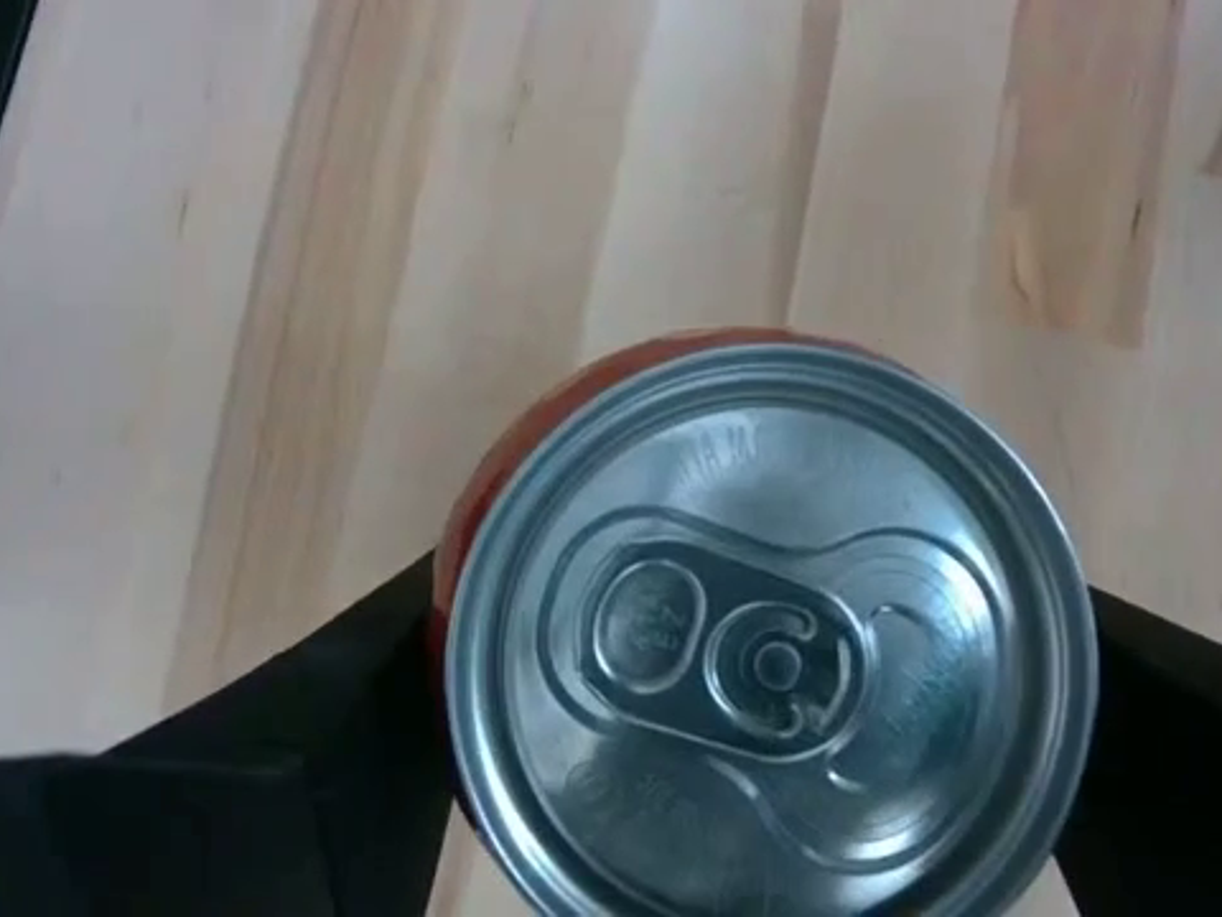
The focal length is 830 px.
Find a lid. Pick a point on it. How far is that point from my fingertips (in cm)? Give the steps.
Where the fingertips would meet: pixel (755, 591), depth: about 10.9 cm
Lid: pixel (772, 638), depth: about 6.8 cm
Ahead = object depth - fingertip depth = 6.8 - 10.9 = -4.1 cm
Right of the fingertips: about -0.3 cm
Down from the fingertips: about -0.3 cm
Total distance = sqrt(ahead^2 + right^2 + down^2) = sqrt((-4.1)^2 + (-0.3)^2 + (-0.3)^2) = 4.1 cm
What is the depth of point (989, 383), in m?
0.198
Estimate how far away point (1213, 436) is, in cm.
20.1
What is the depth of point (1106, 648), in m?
0.077
